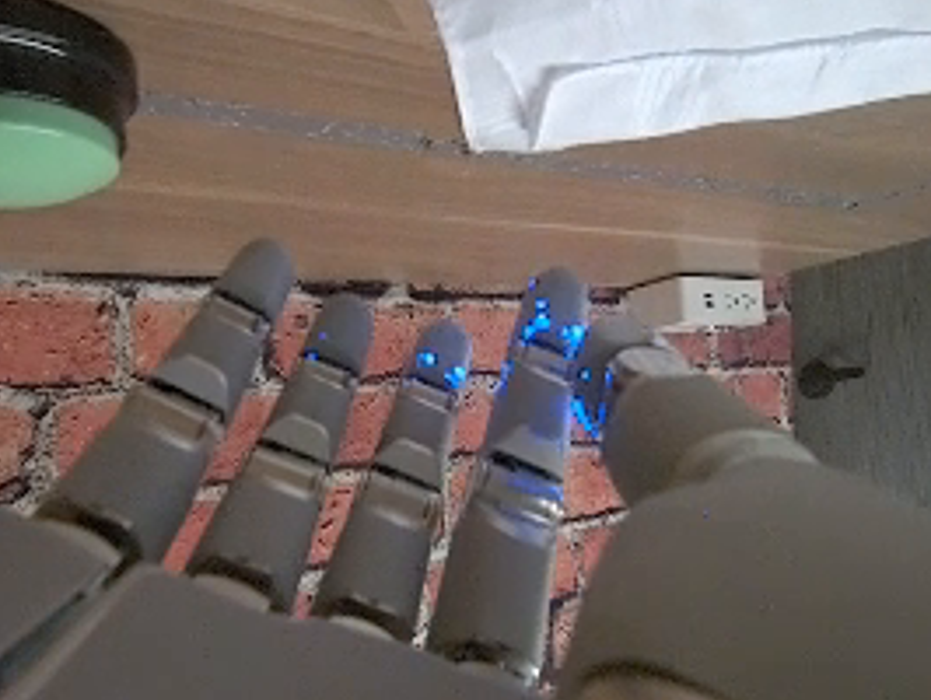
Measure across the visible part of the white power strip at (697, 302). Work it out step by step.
Real size ≈ 15.0 cm
Edge pixels: (624, 302), (764, 302)
Size in the image = 764 − 624 = 140 px
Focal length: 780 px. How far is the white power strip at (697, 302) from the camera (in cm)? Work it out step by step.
Distance from the camera = focal length × real size ÷ size in the image = 780 × 15.0 ÷ 140 = 83.6 cm
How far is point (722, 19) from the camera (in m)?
0.269
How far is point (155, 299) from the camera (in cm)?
55.2
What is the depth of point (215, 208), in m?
0.423
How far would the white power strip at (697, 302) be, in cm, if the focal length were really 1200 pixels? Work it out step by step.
Distance from the camera = focal length × real size ÷ size in the image = 1200 × 15.0 ÷ 140 = 128.6 cm
